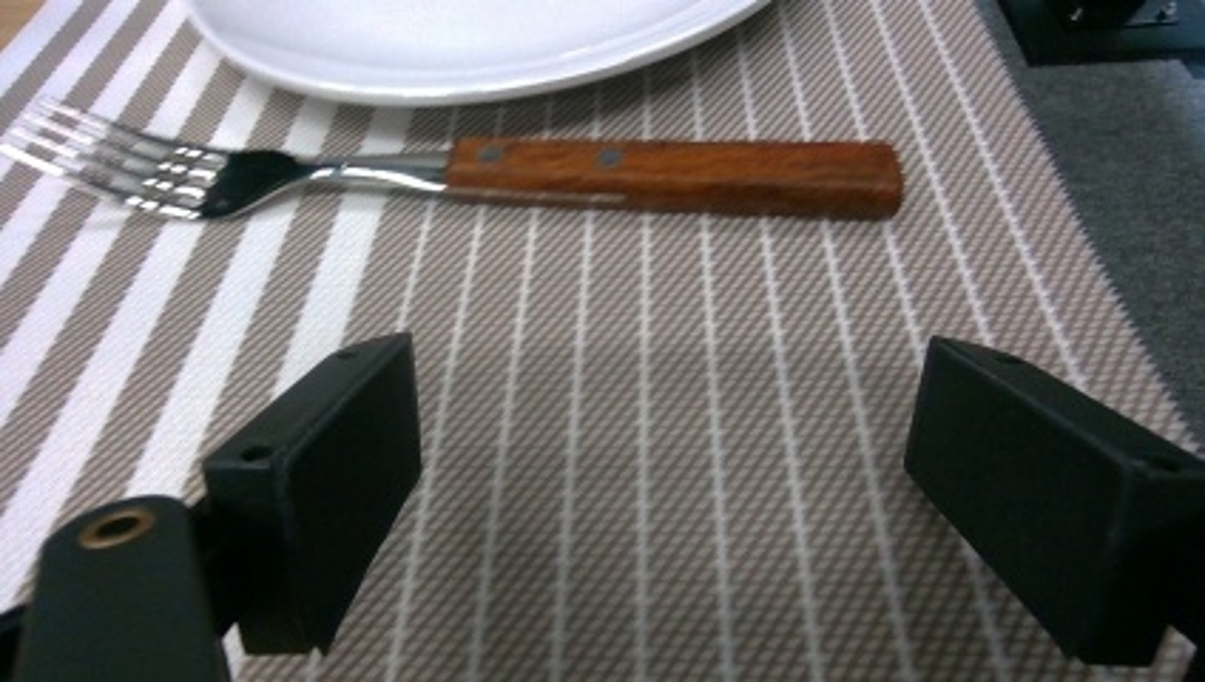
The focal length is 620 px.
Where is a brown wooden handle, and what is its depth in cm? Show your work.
Location: (737, 177)
Endpoints: (447, 177), (902, 180)
Apparent size = sqrt((902 - 447)^2 + (180 - 177)^2) = 455 px
True size ≈ 9.8 cm
Depth = focal length * true size / apparent size = 620 * 9.8 / 455 = 13.4 cm
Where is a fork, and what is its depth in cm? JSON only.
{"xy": [186, 180], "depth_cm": 15.7}
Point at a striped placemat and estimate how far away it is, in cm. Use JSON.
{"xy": [672, 527], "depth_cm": 10.2}
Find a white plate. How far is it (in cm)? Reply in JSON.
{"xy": [407, 52], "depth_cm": 17.2}
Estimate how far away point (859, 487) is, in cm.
10.2
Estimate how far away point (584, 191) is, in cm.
13.7
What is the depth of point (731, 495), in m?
0.104
